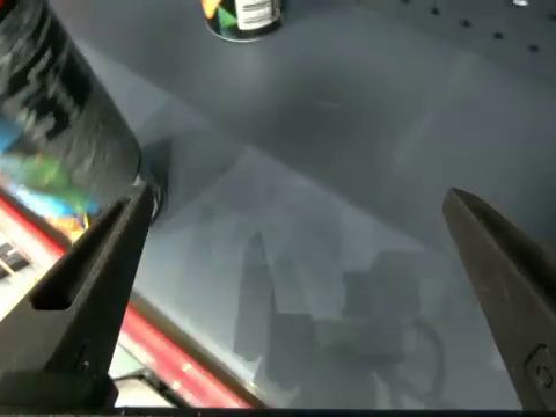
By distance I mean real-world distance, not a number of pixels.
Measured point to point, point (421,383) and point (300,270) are 9.0 cm apart.
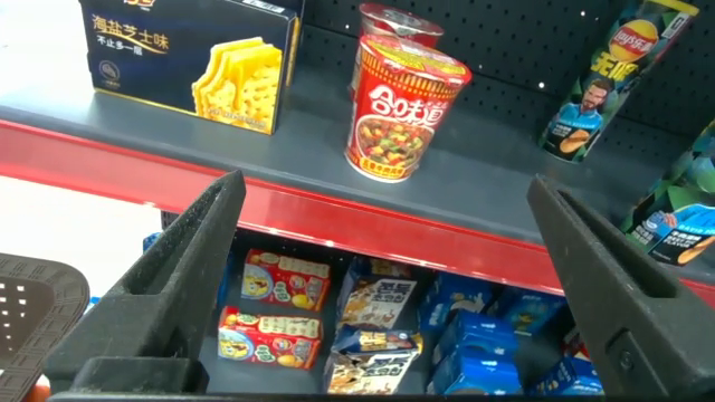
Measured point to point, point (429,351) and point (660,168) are 50.5 cm apart.
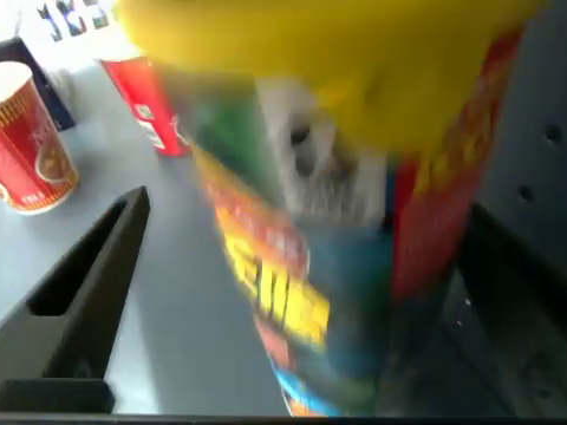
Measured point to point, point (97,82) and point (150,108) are 25.8 cm apart.
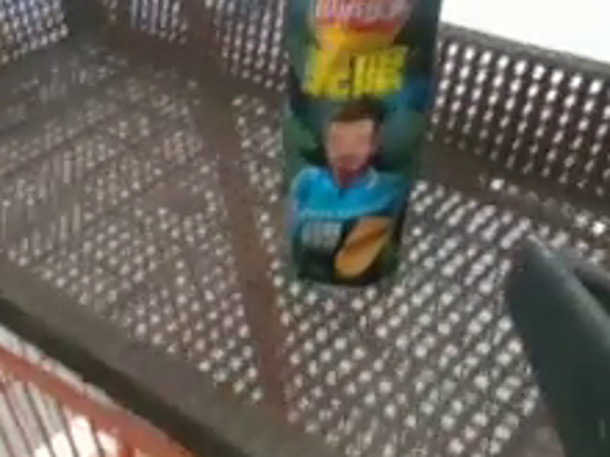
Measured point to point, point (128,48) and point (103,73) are 4.5 cm apart.
